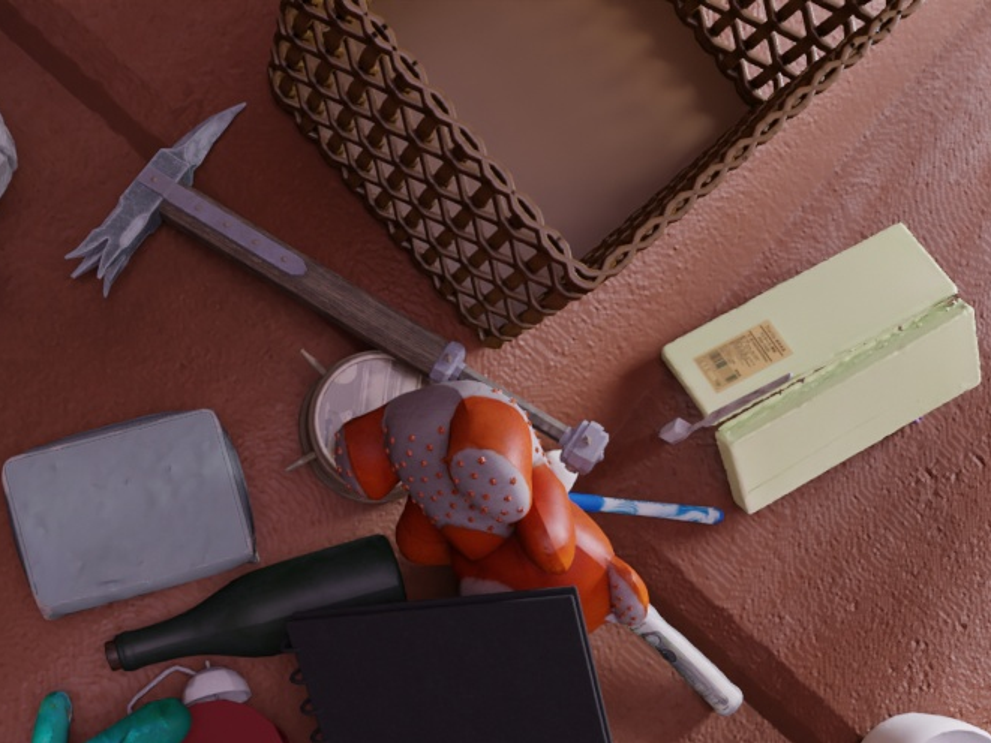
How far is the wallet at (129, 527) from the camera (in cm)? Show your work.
Opposite edges: (14, 538), (244, 476)
Real size parallel to the image plane ≈ 13.8 cm
Size in the image = sqrt((244 - 14)^2 + (538 - 476)^2) = 238 px
Focal length ≈ 1380 px
Distance = focal length * real size / size in the image = 1380 * 13.8 / 238 = 80.0 cm
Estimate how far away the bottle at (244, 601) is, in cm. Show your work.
Opposite edges: (110, 668), (392, 544)
Real size parallel to the image plane ≈ 18.1 cm
Size in the image = sqrt((392 - 110)^2 + (668 - 544)^2) = 308 px
Distance = focal length * real size / size in the image = 1380 * 18.1 / 308 = 81.1 cm
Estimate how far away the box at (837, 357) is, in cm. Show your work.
Opposite edges: (716, 446), (971, 307)
Real size parallel to the image plane ≈ 18.7 cm
Size in the image = sqrt((971 - 716)^2 + (446 - 307)^2) = 290 px
Distance = focal length * real size / size in the image = 1380 * 18.7 / 290 = 89.0 cm
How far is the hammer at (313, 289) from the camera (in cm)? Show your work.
Opposite edges: (70, 251), (606, 452)
Real size parallel to the image plane ≈ 33.2 cm
Size in the image = sqrt((606 - 70)^2 + (452 - 251)^2) = 572 px
Distance = focal length * real size / size in the image = 1380 * 33.2 / 572 = 80.1 cm
